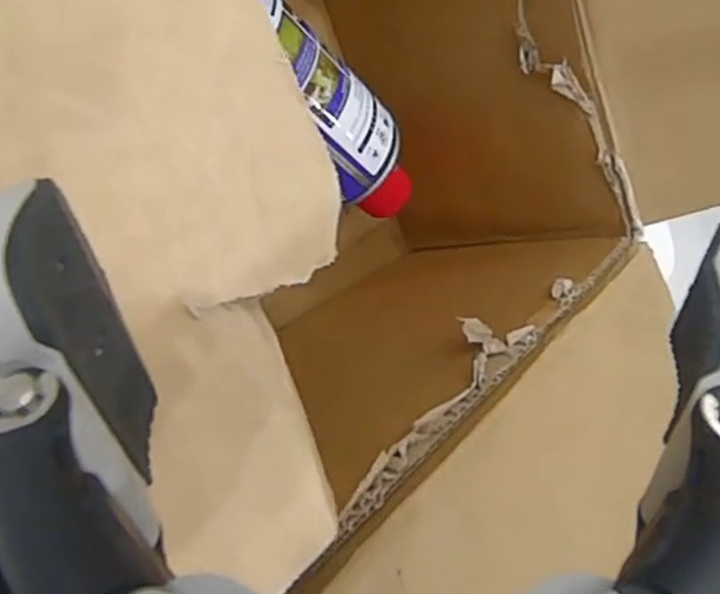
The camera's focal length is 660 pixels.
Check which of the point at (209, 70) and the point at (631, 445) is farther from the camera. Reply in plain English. Of the pair the point at (209, 70) and the point at (631, 445), the one farther out is the point at (631, 445).
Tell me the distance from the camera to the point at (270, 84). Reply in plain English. Looking through the camera, the point at (270, 84) is about 165 millimetres away.
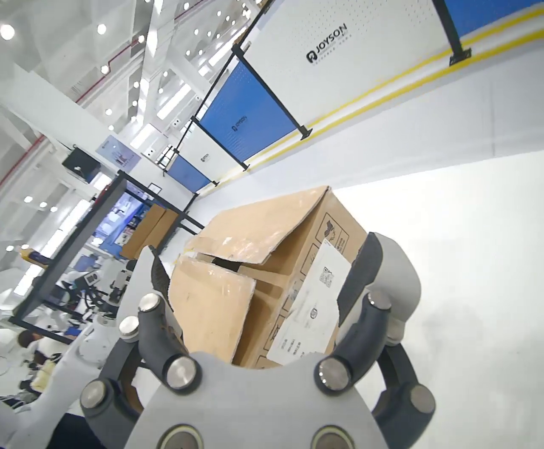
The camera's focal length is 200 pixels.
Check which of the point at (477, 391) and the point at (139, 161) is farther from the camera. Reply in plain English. Of the pair the point at (477, 391) and the point at (139, 161), the one farther out is the point at (139, 161).
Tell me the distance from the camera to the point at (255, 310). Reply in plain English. Looking through the camera, the point at (255, 310) is about 199 millimetres away.
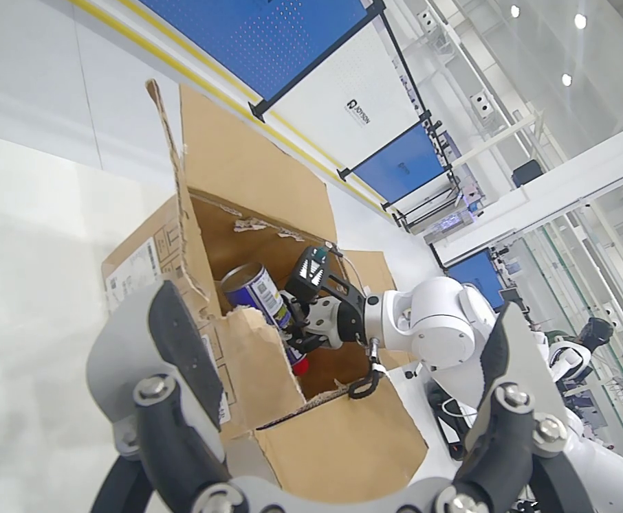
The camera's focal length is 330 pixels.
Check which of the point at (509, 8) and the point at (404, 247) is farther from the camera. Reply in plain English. Of the pair the point at (509, 8) and the point at (404, 247), the one farther out is the point at (509, 8).
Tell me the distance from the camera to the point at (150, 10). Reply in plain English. Looking through the camera, the point at (150, 10) is about 1921 millimetres away.
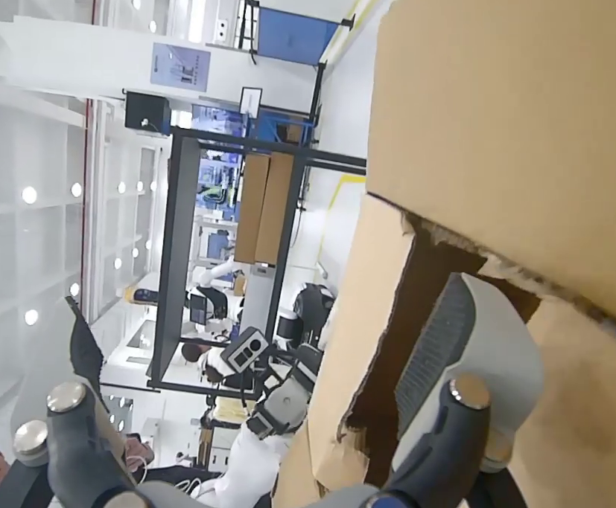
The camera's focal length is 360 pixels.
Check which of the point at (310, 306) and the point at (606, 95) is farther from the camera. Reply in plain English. Of the pair the point at (310, 306) and the point at (606, 95), the one farther out is the point at (310, 306).
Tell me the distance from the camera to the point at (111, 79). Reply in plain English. Looking through the camera, the point at (111, 79) is about 3729 millimetres away.
